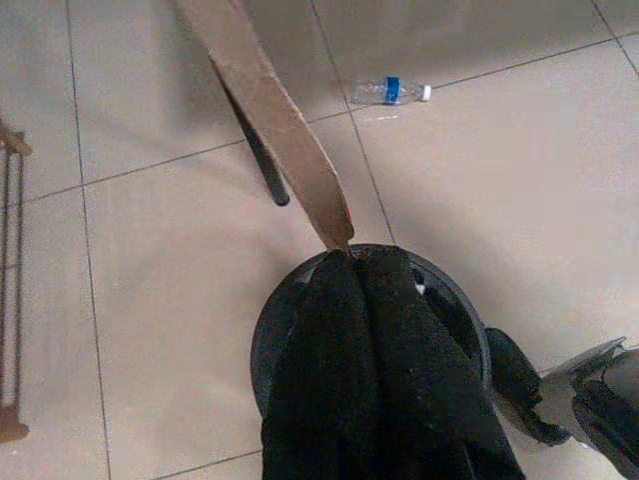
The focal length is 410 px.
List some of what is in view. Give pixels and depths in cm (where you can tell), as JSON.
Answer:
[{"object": "long brown strip", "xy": [268, 108]}, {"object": "dark table leg", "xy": [266, 172], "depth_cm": 63.3}, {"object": "clear plastic bottle", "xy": [388, 91]}, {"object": "beige tiled floor", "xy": [151, 260], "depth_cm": 71.1}, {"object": "round black rubbish bin", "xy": [272, 340]}]

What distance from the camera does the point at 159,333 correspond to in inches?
26.44

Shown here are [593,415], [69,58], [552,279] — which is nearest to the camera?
[593,415]

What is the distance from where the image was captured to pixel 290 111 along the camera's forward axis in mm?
80

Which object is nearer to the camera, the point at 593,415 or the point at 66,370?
the point at 593,415

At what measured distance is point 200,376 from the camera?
2.119 ft

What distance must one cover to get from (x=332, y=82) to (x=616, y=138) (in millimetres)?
513

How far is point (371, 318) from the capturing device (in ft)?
0.234

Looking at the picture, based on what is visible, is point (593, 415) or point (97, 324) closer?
point (593, 415)

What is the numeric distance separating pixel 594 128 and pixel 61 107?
1013mm

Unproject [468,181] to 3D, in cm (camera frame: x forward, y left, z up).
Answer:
(69.8, -25.0, 10.3)

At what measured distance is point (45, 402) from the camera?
2.129 feet

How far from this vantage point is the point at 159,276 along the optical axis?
2.300ft

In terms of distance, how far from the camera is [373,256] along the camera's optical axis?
8.4 cm

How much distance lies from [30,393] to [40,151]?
17.67 inches

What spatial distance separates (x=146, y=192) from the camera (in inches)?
29.32

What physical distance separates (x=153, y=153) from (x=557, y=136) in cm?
73.7

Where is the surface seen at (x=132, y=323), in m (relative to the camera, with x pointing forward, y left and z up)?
(0.680, 0.319, -0.137)
